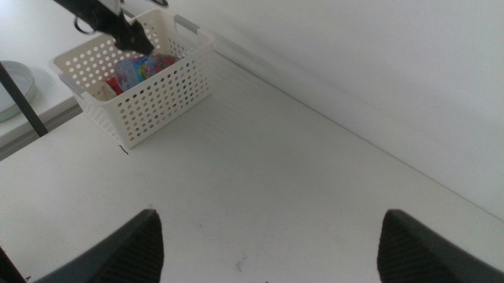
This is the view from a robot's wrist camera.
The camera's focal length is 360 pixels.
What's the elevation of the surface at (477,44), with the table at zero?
0.28 metres
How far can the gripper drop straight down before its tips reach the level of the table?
0.44 metres
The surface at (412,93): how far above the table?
0.16 metres
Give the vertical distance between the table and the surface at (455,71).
0.23 metres
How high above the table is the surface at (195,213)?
0.00 metres
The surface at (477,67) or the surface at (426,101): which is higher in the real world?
The surface at (477,67)
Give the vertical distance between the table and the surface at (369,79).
0.14 metres
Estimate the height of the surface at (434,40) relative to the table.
0.26 metres
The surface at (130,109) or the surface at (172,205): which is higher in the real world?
The surface at (130,109)
